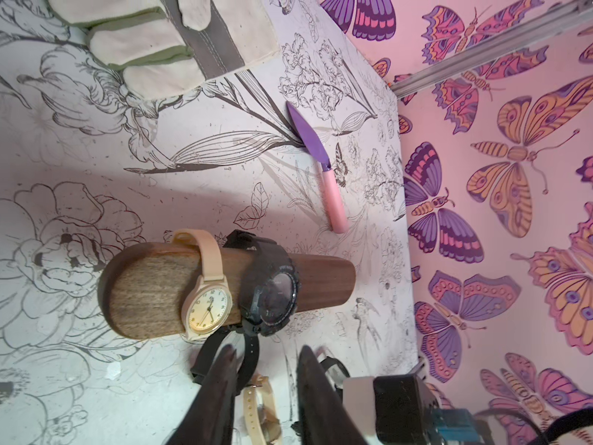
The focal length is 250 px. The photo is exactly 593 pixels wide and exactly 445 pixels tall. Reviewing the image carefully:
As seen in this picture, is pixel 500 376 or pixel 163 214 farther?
pixel 500 376

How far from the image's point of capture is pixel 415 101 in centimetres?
80.0

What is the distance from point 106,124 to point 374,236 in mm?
511

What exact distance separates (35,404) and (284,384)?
0.244 meters

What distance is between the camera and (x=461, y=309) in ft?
2.281

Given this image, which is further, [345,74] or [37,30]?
[345,74]

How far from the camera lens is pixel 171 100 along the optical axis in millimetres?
232

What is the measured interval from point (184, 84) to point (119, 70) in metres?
0.058

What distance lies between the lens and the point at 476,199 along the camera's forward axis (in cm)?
68.9

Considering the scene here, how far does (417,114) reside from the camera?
79.3 centimetres

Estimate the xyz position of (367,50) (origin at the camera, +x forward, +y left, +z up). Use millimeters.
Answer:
(652, -177, 410)

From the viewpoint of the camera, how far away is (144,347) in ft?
0.642

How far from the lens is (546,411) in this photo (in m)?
0.591

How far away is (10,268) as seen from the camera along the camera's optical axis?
13.9cm

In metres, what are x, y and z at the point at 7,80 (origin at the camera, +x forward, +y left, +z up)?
(0.143, 0.193, 0.089)

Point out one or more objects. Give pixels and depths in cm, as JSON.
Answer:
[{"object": "cream watch", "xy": [208, 309], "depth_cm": 14.8}, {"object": "stand", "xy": [148, 293], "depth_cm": 12.7}, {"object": "chunky black watch", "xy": [271, 301], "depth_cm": 17.8}]

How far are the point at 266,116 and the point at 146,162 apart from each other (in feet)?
0.584
